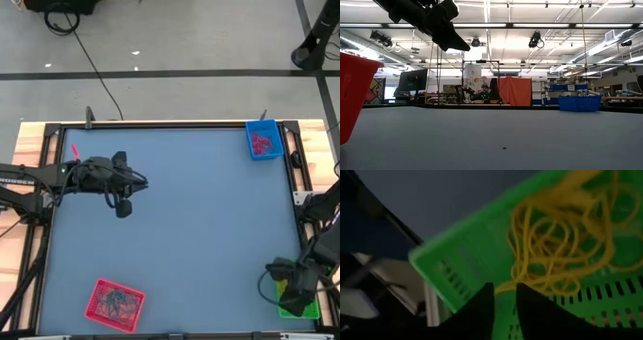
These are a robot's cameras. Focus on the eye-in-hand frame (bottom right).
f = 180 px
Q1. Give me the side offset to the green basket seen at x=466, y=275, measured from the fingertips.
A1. Left 31 mm

